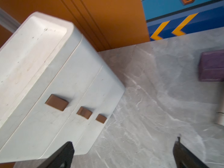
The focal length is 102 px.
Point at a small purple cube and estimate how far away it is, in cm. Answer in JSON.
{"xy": [215, 65], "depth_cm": 24.6}
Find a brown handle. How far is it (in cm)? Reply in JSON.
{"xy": [57, 102], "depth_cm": 20.0}
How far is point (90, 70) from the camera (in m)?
0.241
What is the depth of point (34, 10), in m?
0.452
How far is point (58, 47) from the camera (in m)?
0.182
